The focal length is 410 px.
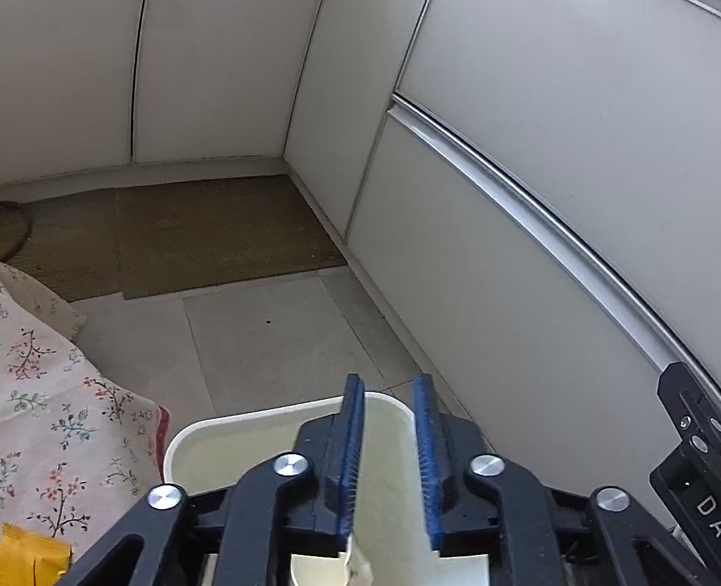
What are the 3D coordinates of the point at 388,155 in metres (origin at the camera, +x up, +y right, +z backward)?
(0.229, 0.044, -0.653)

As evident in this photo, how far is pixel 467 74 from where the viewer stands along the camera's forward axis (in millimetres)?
477

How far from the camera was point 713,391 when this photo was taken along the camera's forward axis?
26.8cm

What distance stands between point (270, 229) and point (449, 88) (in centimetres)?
55.5

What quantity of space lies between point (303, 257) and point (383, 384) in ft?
1.139

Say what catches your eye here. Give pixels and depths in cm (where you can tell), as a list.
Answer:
- white paper cup (326,581)
- white trash bin (194,438): 29.1 cm
- brown mat (220,233): 87.4 cm
- yellow wrapper (22,577)

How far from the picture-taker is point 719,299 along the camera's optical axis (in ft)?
0.863

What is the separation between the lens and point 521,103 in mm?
418

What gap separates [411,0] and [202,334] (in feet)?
2.177

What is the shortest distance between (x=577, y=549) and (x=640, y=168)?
0.380 m

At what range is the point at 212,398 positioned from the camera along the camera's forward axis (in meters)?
0.597

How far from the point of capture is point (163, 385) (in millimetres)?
584

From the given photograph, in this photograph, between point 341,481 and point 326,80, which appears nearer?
point 341,481

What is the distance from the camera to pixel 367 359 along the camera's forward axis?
73.8 cm

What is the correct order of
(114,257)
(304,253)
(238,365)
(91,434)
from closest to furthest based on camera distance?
(91,434)
(238,365)
(114,257)
(304,253)

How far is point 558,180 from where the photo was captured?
0.399 m

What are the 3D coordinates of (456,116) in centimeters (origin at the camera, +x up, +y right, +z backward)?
(24.1, 12.8, -51.1)

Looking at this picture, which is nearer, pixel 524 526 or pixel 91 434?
pixel 524 526
